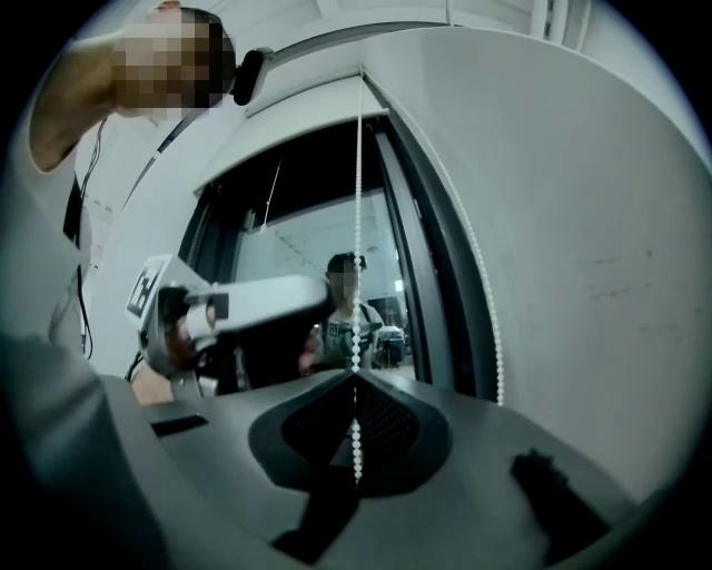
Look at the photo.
From this vantage point, how far off is point (x=443, y=287)? Measure in inches. Roughly is fine. Answer: 9 inches
Estimate the true distance between point (x=258, y=265) and point (x=204, y=326). Measure in inches. Roughly is fine. Answer: 22 inches
How far is point (x=269, y=304) from me, looking through this camera? Measure in inches. Roughly is fine. Answer: 4 inches
